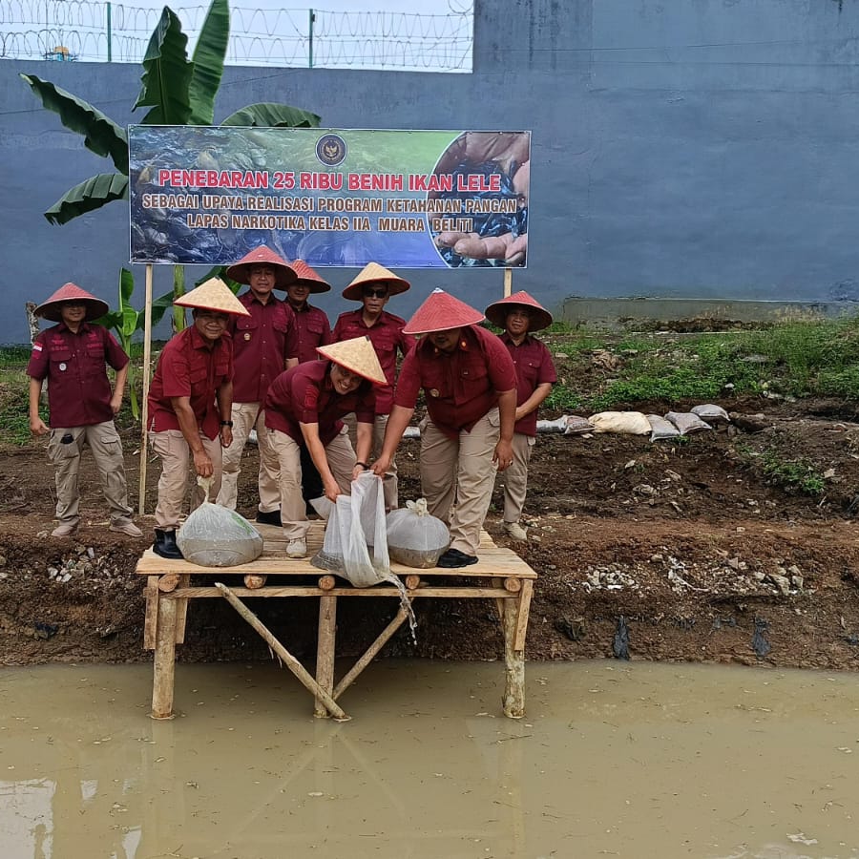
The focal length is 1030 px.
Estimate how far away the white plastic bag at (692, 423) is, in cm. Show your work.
Edge pixels: (666, 414), (712, 427)
Physical span ≈ 39.1 cm
Span in pixels = √((712 − 666)² + (427 − 414)²) = 48 px
Depth = focal length × physical span ÷ span in pixels = 1030 × 39.1 ÷ 48 = 839.0 cm
